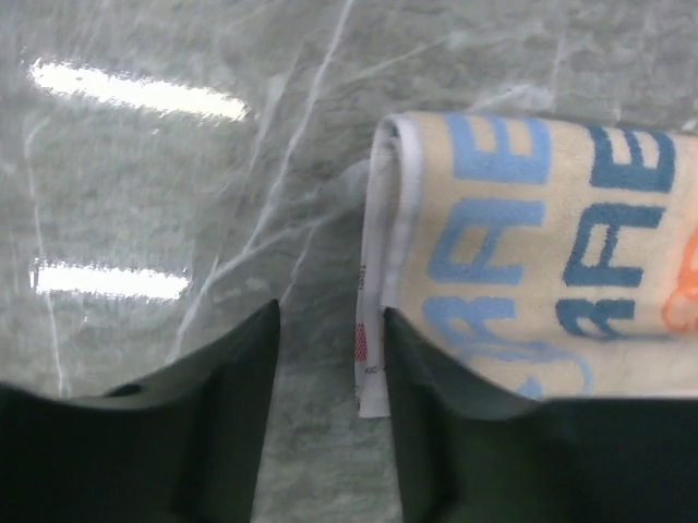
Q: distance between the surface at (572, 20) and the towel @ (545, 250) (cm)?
9.5 cm
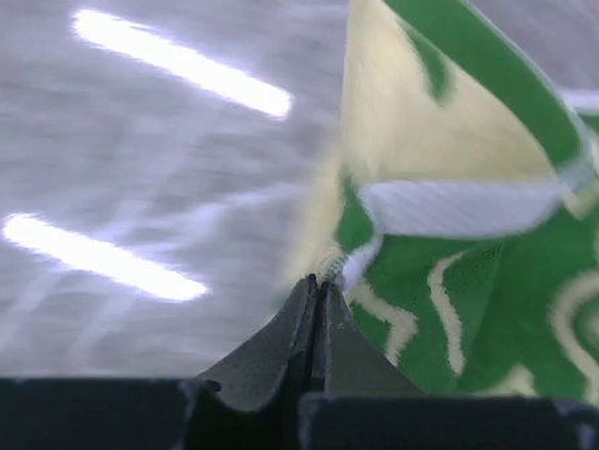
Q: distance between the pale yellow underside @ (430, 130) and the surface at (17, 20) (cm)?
17.5 cm
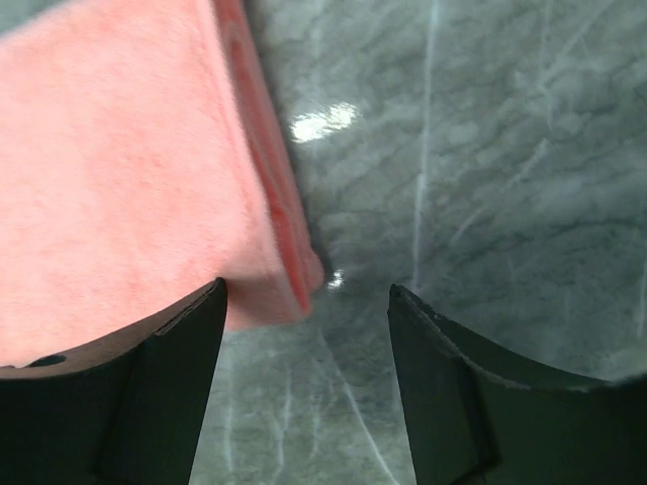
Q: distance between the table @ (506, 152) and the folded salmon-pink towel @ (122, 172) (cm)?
14.1 cm
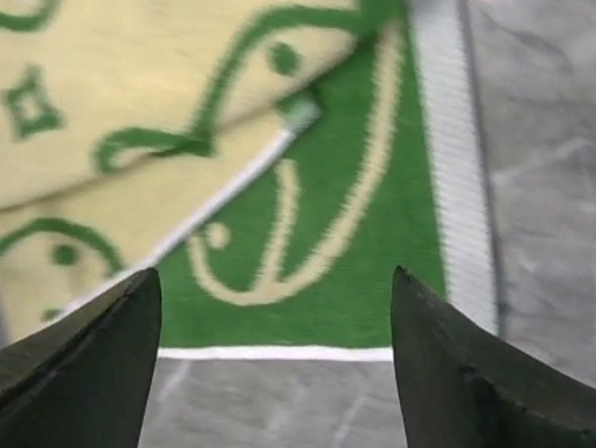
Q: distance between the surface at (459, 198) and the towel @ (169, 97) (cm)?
11.7 cm
